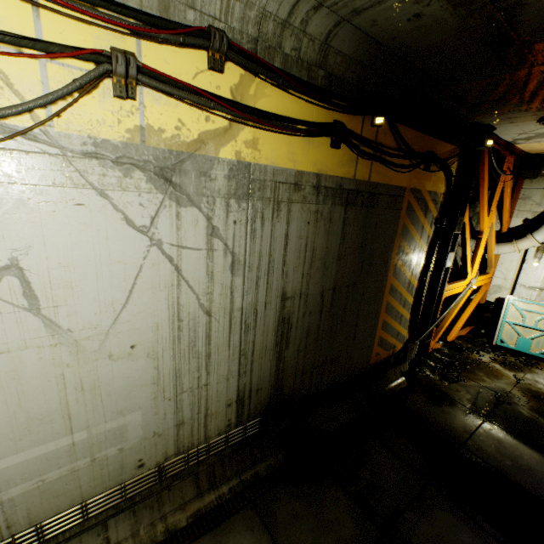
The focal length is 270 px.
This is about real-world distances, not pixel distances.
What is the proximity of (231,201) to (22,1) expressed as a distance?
238 cm

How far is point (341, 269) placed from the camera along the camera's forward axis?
5.34m

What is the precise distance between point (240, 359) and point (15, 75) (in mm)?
4092

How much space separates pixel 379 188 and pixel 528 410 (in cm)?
742

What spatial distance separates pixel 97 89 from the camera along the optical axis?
8.32 feet

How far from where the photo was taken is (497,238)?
1109cm

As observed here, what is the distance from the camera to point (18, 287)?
2.59 metres

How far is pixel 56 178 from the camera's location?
2.54 metres

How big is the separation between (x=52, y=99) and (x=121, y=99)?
58 centimetres

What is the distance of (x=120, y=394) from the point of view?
3.45 meters

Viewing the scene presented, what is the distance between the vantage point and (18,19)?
215cm

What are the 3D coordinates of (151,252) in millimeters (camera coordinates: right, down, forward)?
(-1417, -235, 3205)

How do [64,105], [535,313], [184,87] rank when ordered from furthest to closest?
[535,313] > [184,87] > [64,105]

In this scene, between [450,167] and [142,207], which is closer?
[142,207]

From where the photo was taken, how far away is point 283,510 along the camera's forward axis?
14.8ft

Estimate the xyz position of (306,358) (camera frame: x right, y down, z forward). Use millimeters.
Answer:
(691, 1732, 5461)

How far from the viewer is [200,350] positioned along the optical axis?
13.0 feet

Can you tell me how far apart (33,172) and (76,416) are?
8.93 feet

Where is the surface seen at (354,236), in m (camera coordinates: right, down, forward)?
(1.60, -0.69, 5.30)

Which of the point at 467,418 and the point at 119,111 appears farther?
the point at 467,418

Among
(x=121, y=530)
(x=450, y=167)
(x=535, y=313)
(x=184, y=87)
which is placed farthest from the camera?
(x=535, y=313)

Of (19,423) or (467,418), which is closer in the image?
(19,423)

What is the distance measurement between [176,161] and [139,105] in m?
0.60
